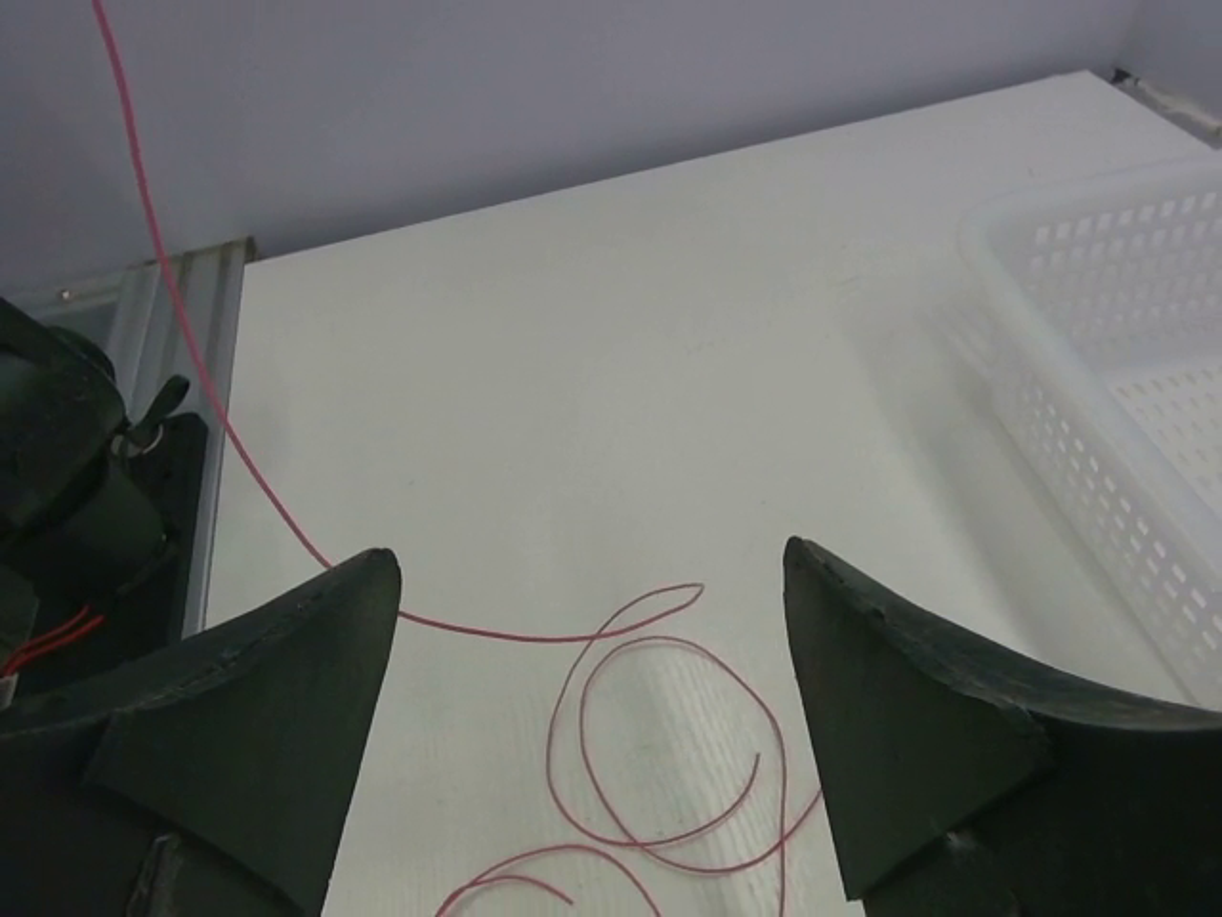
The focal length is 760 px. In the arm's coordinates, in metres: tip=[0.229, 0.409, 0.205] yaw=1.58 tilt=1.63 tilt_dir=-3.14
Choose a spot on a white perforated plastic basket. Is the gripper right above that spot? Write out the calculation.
White perforated plastic basket: at (1100, 268)
Spot straight below the gripper: (642, 845)
Error right in the image ≈ 0.235 m
Error up in the image ≈ 0.227 m
Image right, in the arm's axes = (cos(yaw), sin(yaw)) = (cos(1.58), sin(1.58)) = (-0.009, 1.000)
Image up, in the arm's axes = (-sin(yaw), cos(yaw)) = (-1.000, -0.009)
Move = error right · image right + error up · image up = 0.235 · (-0.009, 1.000) + 0.227 · (-1.000, -0.009) = (-0.229, 0.233) m
New position = tip + move = (0.229, 0.409) + (-0.229, 0.233) = (0.000, 0.642) m
Distance to move = √((-0.229)² + 0.233²) = 0.327 m
Lined up (within 0.02 m)? 0.327 ≥ 0.02, so no
